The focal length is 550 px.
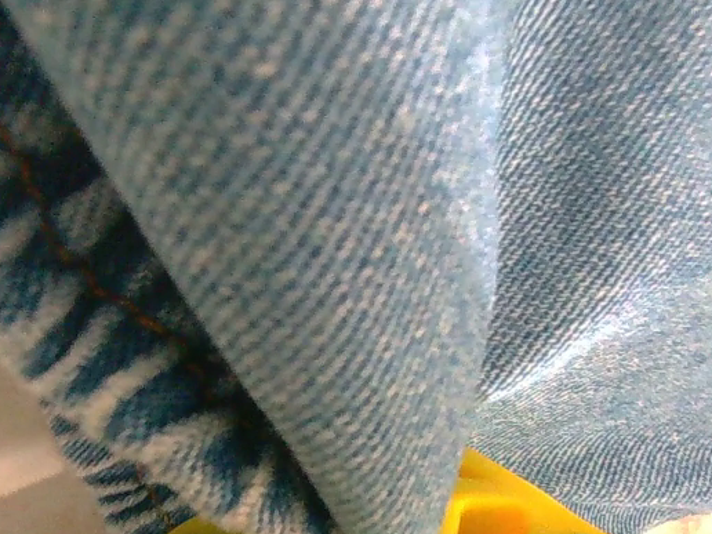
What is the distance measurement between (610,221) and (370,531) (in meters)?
0.07

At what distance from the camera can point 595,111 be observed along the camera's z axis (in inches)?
3.60

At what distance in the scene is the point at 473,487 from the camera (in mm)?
74

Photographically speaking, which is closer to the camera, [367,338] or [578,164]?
[367,338]

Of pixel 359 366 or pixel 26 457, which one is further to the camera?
pixel 26 457

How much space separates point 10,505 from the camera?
0.09 meters

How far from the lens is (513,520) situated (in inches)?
2.65

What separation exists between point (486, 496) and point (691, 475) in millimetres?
107

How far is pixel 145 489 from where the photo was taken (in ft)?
0.31

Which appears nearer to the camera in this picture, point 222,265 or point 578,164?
point 222,265

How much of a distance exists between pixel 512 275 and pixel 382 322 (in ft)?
0.18

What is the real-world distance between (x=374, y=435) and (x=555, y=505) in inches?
1.24

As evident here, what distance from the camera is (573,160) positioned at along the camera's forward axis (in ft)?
0.31

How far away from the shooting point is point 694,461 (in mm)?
144

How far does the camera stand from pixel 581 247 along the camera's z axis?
0.10 m

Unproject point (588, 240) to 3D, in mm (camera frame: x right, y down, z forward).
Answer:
(43, -5, 98)

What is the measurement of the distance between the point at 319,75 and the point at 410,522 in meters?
0.05

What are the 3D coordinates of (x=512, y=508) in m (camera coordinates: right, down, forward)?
(0.020, 0.032, 0.069)

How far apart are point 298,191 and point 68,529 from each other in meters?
0.08

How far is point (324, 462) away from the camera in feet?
0.18

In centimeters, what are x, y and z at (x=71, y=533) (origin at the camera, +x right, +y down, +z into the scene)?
(-4.9, 4.5, 9.3)
